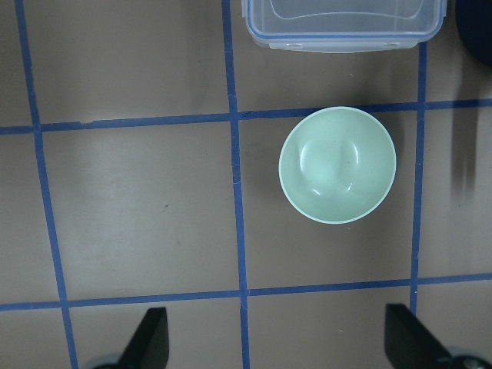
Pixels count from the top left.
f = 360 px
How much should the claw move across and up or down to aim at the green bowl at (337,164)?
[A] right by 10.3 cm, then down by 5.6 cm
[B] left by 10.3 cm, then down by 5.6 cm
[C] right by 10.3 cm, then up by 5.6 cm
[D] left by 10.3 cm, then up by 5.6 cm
C
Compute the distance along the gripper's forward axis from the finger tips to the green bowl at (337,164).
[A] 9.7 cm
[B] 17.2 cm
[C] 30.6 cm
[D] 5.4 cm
C
